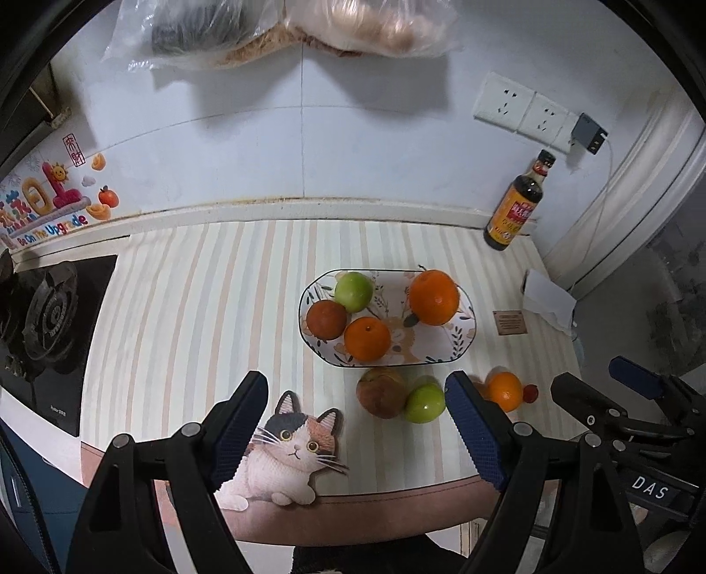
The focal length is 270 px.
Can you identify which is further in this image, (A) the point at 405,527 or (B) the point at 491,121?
(B) the point at 491,121

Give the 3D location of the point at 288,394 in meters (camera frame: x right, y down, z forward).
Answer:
(-0.092, 0.129, 0.349)

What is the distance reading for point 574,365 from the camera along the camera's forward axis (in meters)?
0.409

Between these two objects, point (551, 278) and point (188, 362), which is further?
point (551, 278)

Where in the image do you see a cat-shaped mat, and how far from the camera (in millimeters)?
(286,458), 306 millimeters

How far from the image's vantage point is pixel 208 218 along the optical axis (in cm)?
46.6

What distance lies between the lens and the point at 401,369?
15.01 inches

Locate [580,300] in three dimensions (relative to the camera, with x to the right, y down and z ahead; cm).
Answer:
(58.1, 0.0, 52.3)

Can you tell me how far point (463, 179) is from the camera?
1.445 feet

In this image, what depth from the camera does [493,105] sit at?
295 mm

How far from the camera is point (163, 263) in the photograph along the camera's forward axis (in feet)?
1.392

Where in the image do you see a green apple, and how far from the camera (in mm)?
(353, 291), 371 mm

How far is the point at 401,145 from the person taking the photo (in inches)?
15.00

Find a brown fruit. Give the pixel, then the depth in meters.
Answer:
(327, 319), 0.347 meters

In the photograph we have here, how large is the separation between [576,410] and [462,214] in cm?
49.3

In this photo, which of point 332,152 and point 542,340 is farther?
point 542,340

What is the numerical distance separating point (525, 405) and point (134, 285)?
74.2 cm

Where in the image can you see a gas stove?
(44, 318)

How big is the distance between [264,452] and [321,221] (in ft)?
1.342

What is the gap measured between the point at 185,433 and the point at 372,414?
0.312 meters

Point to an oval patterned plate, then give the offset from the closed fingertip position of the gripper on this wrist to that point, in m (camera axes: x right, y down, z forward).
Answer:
(463, 340), offset (0.166, 0.026, 0.261)

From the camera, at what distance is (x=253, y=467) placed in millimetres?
293
